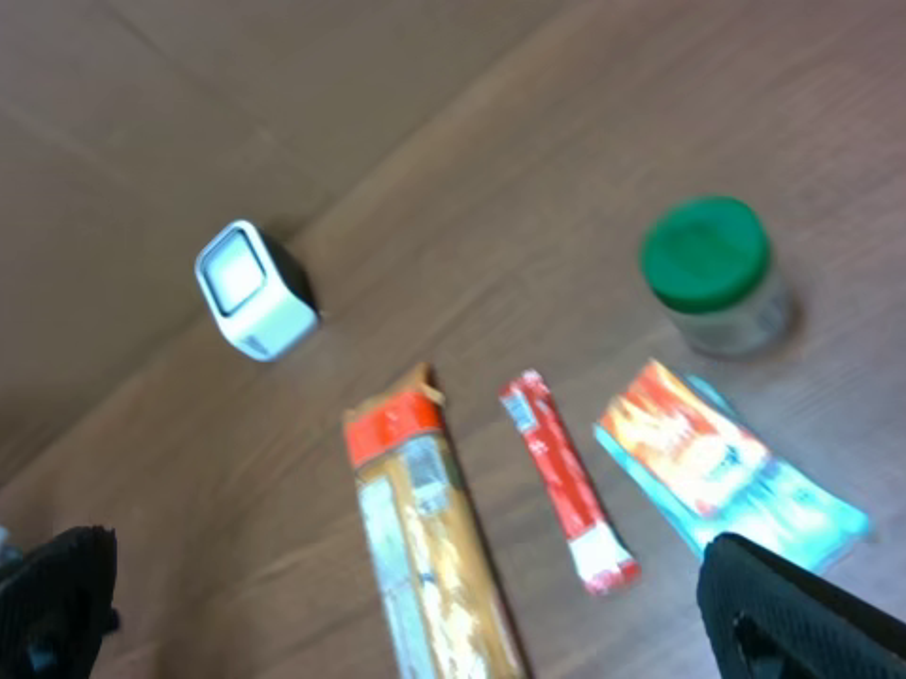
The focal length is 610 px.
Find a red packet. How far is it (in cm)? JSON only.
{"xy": [606, 566], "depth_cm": 36.5}
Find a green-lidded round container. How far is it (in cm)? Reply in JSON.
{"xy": [714, 281], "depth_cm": 32.1}
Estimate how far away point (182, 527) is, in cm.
64.6
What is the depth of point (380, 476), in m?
0.469
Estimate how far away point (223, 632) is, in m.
0.547
